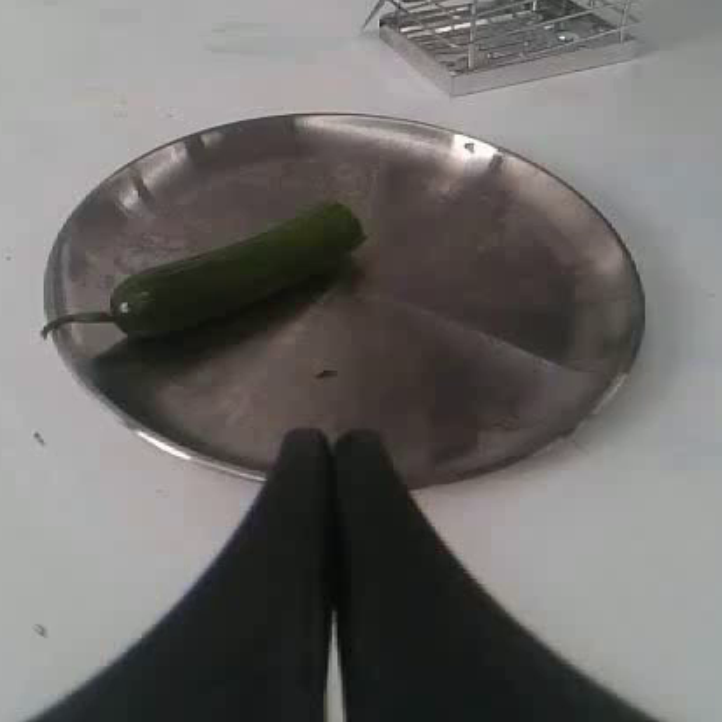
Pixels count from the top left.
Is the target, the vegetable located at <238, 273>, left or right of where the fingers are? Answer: My answer: left.
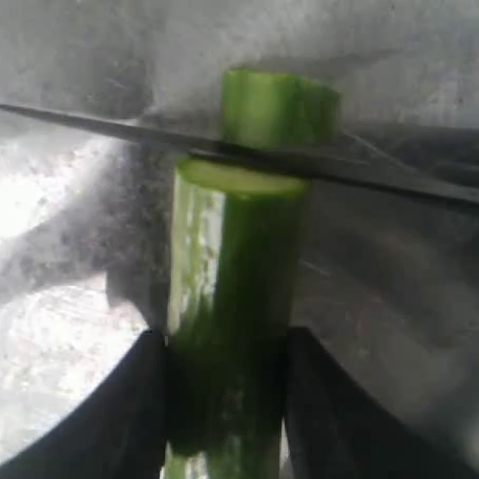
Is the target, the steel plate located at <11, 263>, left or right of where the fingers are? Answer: My answer: left.
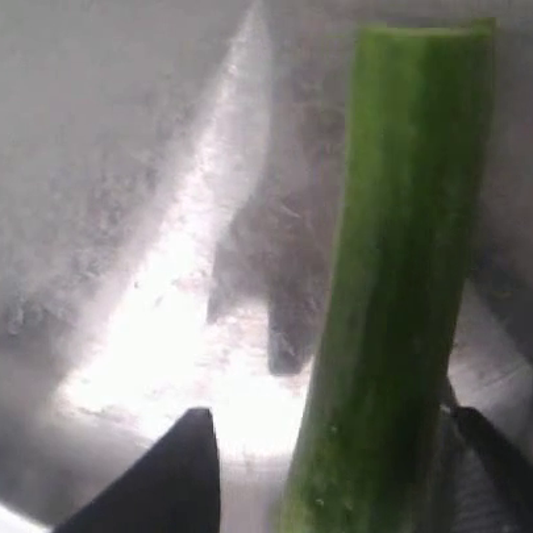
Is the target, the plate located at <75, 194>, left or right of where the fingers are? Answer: My answer: left.
